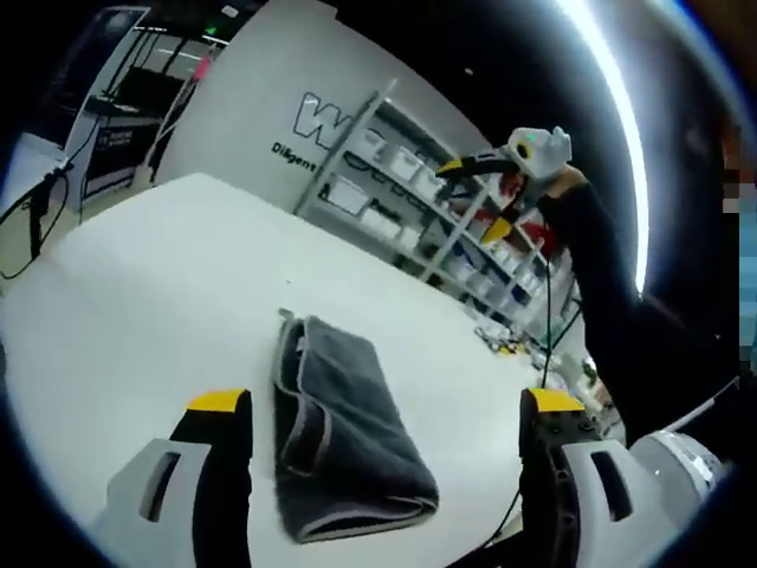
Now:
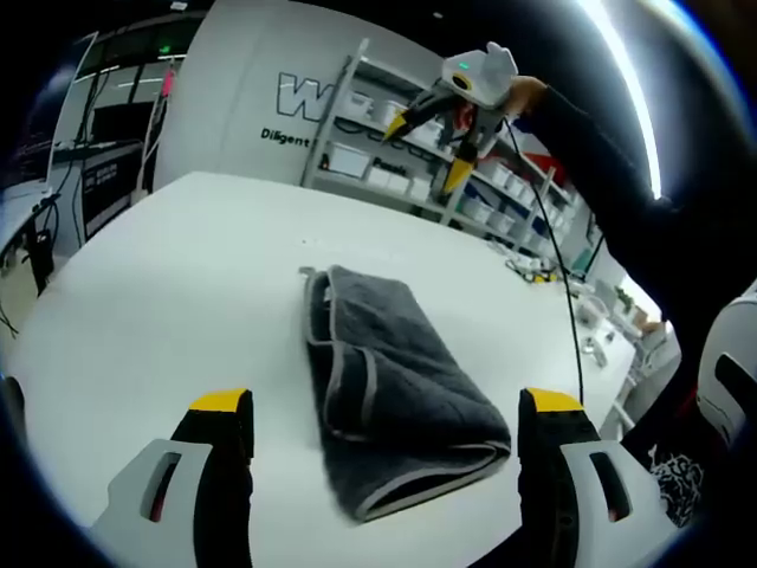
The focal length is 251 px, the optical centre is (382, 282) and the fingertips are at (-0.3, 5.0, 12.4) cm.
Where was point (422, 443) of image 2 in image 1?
[362, 489]
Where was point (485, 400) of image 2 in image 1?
[421, 463]
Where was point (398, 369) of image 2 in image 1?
[350, 429]
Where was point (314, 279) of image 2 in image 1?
[290, 325]
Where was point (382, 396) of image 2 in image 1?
[334, 447]
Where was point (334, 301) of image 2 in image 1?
[305, 351]
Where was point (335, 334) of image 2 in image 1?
[301, 384]
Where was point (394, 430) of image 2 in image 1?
[339, 475]
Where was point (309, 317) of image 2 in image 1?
[280, 362]
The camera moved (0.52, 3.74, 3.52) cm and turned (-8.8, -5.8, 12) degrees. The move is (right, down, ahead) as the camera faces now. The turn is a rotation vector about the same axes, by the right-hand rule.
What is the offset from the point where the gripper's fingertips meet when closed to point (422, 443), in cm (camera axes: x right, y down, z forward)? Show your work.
Same point in image 1: (362, 489)
Lens distortion: too large to triangulate
Estimated depth: about 17.9 cm
Right of the camera: about 3.4 cm
Down from the camera: about 13.5 cm
From the fingertips = (right, down, depth) - fingertips = (3.4, 13.5, 17.9) - (-0.3, 5.0, 12.4) = (3.7, 8.5, 5.5) cm
Between the fingers? no
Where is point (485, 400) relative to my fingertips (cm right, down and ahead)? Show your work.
Same point in image 1: (421, 463)
Lens distortion: too large to triangulate
Estimated depth: about 22.9 cm
Right of the camera: about 10.9 cm
Down from the camera: about 12.5 cm
From the fingertips = (right, down, depth) - fingertips = (10.9, 12.5, 22.9) - (-0.3, 5.0, 12.4) = (11.2, 7.5, 10.5) cm
Between the fingers? no
